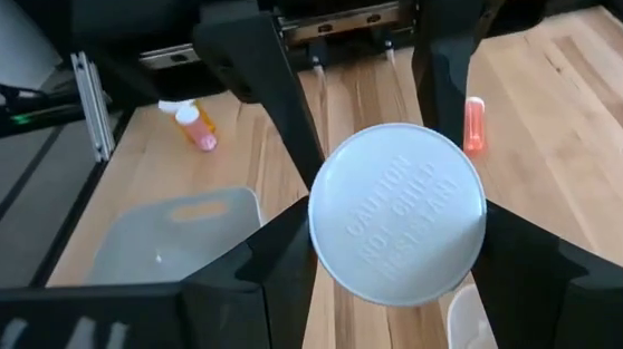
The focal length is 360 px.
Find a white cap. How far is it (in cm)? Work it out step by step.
Pixel: (396, 199)
Edges: (396, 124), (396, 304)
Size in pixels = 304 - 124 = 180 px
True size: about 4.4 cm
Depth = focal length * true size / size in pixels = 360 * 4.4 / 180 = 8.8 cm
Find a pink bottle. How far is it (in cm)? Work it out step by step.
Pixel: (189, 118)
Edges: (182, 107), (211, 150)
Size in pixels = sqrt((211 - 182)^2 + (150 - 107)^2) = 52 px
True size: about 6.5 cm
Depth = focal length * true size / size in pixels = 360 * 6.5 / 52 = 45.0 cm
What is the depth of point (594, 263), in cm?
6.4
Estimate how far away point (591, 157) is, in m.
0.355
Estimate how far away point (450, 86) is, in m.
0.137
